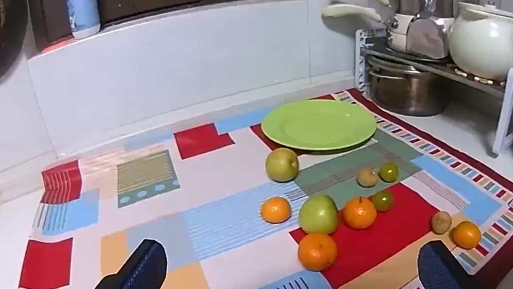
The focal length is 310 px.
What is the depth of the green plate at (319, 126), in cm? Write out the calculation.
Actual size ≈ 21.9 cm
Edge pixels: (261, 125), (376, 125)
Size in the image = 376 - 261 = 115 px
Distance = focal length × actual size / size in the image = 310 × 21.9 / 115 = 59.0 cm
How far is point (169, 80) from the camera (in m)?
0.548
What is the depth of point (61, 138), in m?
0.473
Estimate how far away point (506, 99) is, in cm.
40.7
